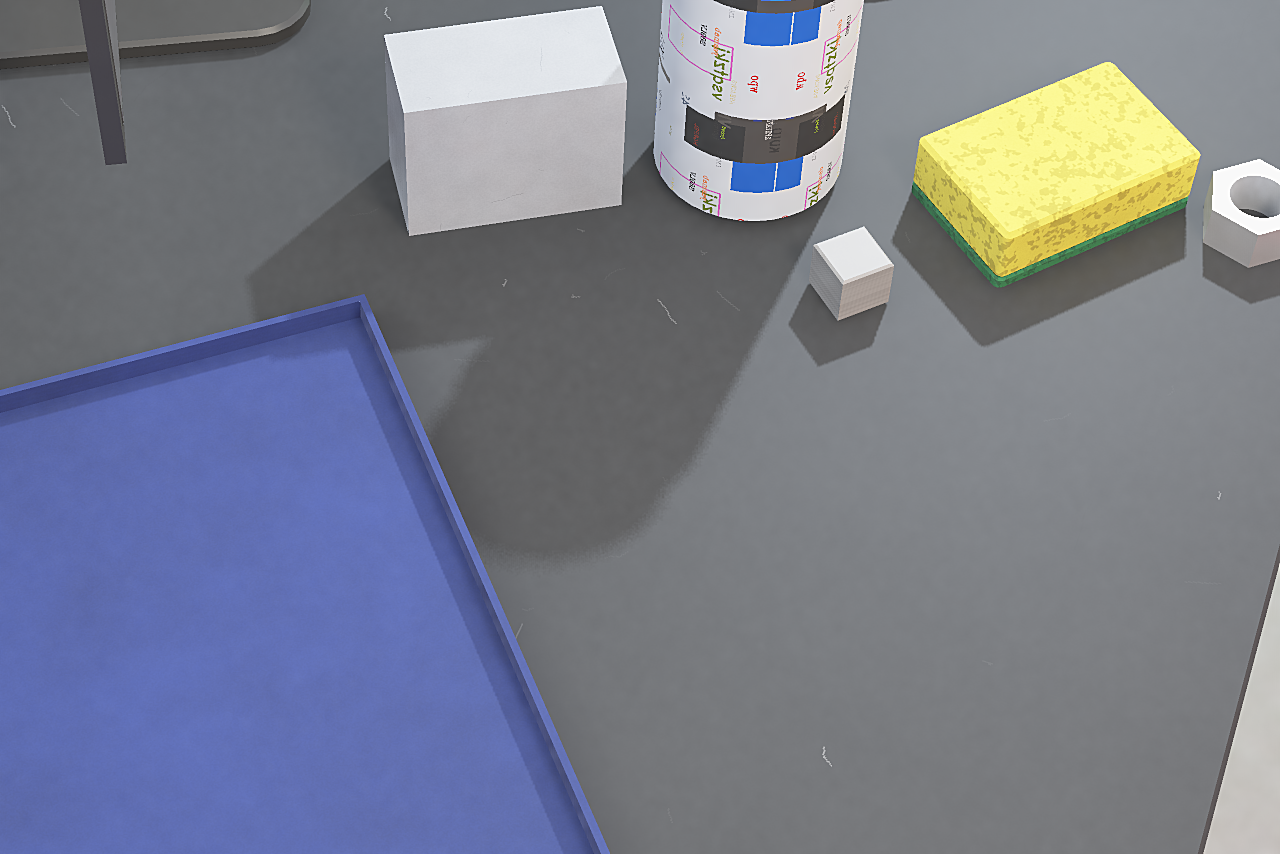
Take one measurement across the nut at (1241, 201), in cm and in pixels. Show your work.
True size ≈ 4.3 cm
Edge pixels: (1241, 164), (1241, 263)
Apparent size = 263 - 164 = 99 px
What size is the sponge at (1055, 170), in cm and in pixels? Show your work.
True size ≈ 10.6 cm
Edge pixels: (938, 222), (1169, 121)
Apparent size = √((1169 - 938)² + (222 - 121)²) = 252 px
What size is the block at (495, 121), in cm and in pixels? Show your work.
True size ≈ 9.8 cm
Edge pixels: (389, 136), (625, 104)
Apparent size = √((625 - 389)² + (136 - 104)²) = 238 px
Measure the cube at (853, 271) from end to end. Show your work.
True size ≈ 3.4 cm
Edge pixels: (813, 287), (888, 259)
Apparent size = √((888 - 813)² + (287 - 259)²) = 80 px
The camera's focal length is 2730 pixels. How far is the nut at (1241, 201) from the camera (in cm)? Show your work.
Depth = focal length × true size / apparent size = 2730 × 4.3 / 99 = 118.6 cm
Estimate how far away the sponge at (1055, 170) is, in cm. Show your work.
Depth = focal length × true size / apparent size = 2730 × 10.6 / 252 = 114.8 cm
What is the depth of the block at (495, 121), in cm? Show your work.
Depth = focal length × true size / apparent size = 2730 × 9.8 / 238 = 112.4 cm
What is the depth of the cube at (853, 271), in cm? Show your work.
Depth = focal length × true size / apparent size = 2730 × 3.4 / 80 = 116.0 cm
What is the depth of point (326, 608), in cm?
101.4
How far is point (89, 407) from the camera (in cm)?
106.9
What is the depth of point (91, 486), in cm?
104.5
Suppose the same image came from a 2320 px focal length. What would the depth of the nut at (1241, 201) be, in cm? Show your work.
Depth = focal length × true size / apparent size = 2320 × 4.3 / 99 = 100.8 cm
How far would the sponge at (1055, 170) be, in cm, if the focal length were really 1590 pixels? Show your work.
Depth = focal length × true size / apparent size = 1590 × 10.6 / 252 = 66.9 cm
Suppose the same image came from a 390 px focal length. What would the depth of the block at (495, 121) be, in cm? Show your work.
Depth = focal length × true size / apparent size = 390 × 9.8 / 238 = 16.1 cm
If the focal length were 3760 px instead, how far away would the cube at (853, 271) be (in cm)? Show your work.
Depth = focal length × true size / apparent size = 3760 × 3.4 / 80 = 159.8 cm
